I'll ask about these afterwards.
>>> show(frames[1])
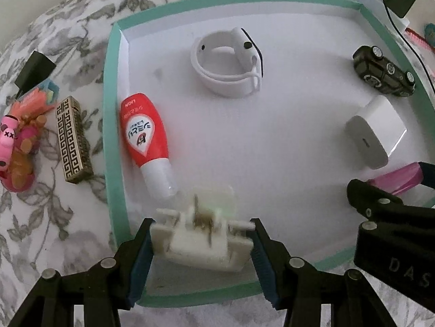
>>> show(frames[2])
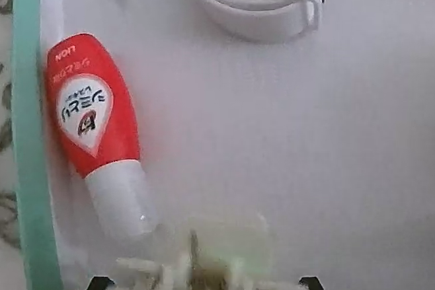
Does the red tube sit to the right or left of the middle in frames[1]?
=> left
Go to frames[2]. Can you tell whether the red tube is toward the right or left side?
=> left
